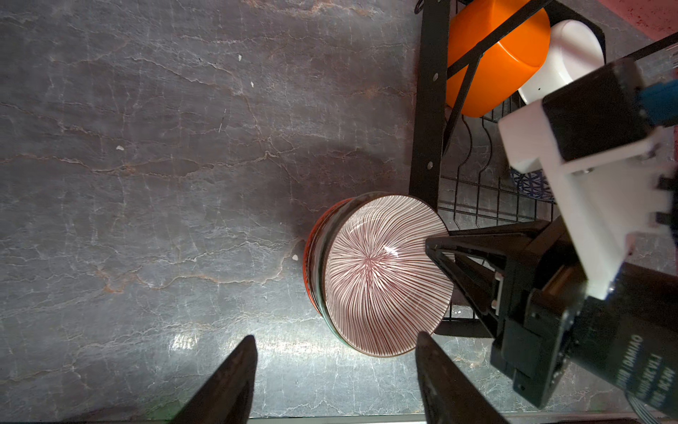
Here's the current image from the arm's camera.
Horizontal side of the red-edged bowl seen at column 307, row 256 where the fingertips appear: right
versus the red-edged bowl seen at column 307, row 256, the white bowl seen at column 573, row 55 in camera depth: farther
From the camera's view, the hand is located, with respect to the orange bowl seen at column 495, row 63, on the left.
